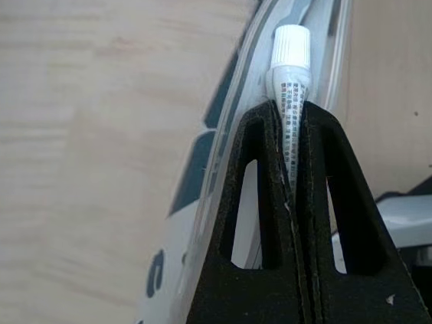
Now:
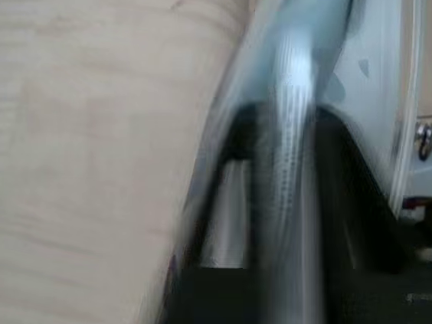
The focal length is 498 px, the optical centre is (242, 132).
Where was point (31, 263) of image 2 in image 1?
[77, 316]
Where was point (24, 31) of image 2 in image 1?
[81, 52]
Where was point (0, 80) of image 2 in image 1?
[52, 104]
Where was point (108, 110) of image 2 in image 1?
[169, 145]
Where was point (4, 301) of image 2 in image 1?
out of view
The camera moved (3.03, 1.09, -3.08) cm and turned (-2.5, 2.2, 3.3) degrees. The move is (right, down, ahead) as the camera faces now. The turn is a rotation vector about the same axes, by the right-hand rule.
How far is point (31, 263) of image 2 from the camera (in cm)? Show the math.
Match in image 1: (77, 316)
Lens distortion: small
Corrected for the turn = (77, 316) rotated by (2.5, -2.2, -3.3) degrees = (69, 304)
Disparity in y = 304 − 263 = 41 px
Pixels from centre = 304 − 132 = 172 px
Depth = (focal length × move down − pixels from centre × move ahead) / disparity = (498 × 1.09 − 172 × (-3.08)) / 41 = (542.82 − (-529.76)) / 41 = 1072.58 / 41 = 26.2 cm
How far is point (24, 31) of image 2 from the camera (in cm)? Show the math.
Match in image 1: (81, 52)
Lens distortion: small
Corrected for the turn = (81, 52) rotated by (2.5, -2.2, -3.3) degrees = (53, 39)
Disparity in x = 53 − 24 = 29 px
Pixels from centre = 53 − 242 = -189 px
Depth = (focal length × move right − pixels from centre × move ahead) / disparity = (498 × 3.03 − (-189) × (-3.08)) / 29 = (1508.94 − 582.12) / 29 = 926.82 / 29 = 32.0 cm
